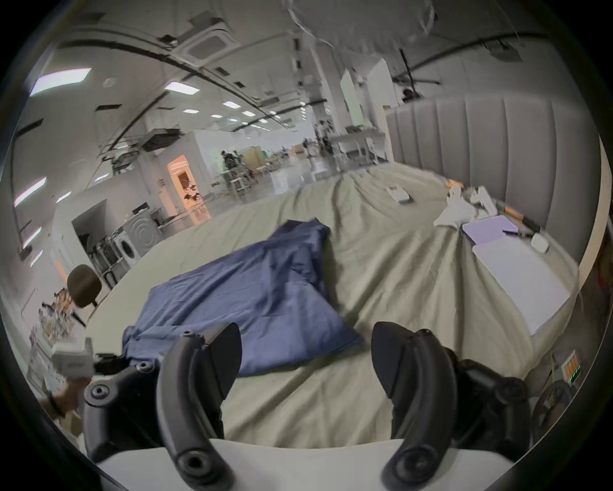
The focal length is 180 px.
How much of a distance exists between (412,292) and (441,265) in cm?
8.5

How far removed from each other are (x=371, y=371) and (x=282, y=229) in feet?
1.406

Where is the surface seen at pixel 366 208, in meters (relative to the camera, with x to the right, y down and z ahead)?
(0.186, -0.116, 0.535)

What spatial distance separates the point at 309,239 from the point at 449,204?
0.418 m

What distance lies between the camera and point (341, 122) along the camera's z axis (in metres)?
4.699

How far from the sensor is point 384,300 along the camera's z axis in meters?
0.255

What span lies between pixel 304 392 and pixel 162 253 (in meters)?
1.121

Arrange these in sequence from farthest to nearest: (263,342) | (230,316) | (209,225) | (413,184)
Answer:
(209,225) > (413,184) > (230,316) > (263,342)

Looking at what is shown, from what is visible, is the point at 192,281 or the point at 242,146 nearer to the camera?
the point at 192,281

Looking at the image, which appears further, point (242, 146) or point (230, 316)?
point (242, 146)

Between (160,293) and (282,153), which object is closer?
(160,293)

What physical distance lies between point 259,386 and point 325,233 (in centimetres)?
36.9

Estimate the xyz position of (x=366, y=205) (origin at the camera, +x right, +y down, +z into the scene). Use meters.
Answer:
(0.194, -0.131, 0.557)

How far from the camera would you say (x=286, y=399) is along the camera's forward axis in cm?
16.9

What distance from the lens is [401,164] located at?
2.860 ft

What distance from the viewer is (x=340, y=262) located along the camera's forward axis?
365 millimetres

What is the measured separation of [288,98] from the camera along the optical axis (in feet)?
19.383

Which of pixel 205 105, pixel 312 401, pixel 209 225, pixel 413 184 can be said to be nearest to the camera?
pixel 312 401

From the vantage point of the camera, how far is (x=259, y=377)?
201mm

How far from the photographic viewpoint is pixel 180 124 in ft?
16.798

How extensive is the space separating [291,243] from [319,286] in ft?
0.583

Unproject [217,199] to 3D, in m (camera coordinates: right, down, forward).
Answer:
(-2.936, -1.529, 5.411)

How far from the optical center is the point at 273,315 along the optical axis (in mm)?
287
